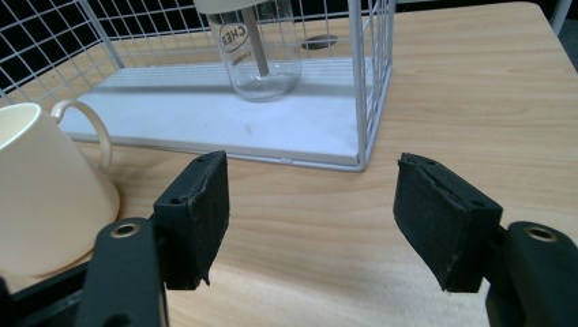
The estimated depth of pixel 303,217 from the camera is 195mm.
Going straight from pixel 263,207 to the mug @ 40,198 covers 137mm.
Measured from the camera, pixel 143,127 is 297mm away.
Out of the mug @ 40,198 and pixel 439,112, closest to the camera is the mug @ 40,198.
